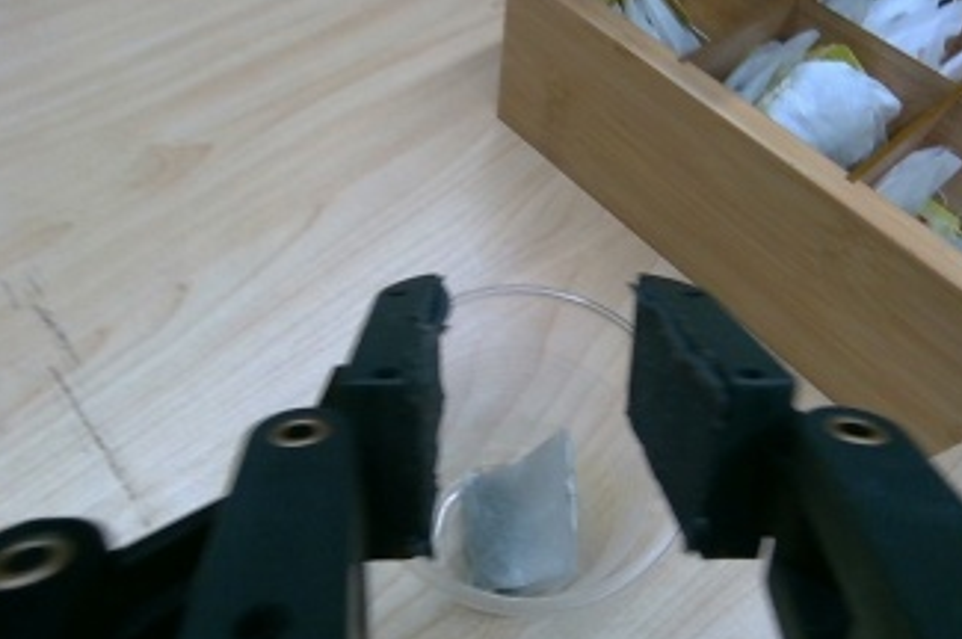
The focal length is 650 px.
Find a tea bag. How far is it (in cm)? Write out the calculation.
Position in the image: (519, 501)
Endpoints: (516, 461), (522, 591)
Span in pixels = √((522 - 516)² + (591 - 461)²) = 130 px
True span ≈ 3.8 cm
Depth = focal length · true span / span in pixels = 650 · 3.8 / 130 = 19.0 cm
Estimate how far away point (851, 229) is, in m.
0.195
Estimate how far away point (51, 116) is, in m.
0.295
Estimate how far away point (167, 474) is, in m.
0.214
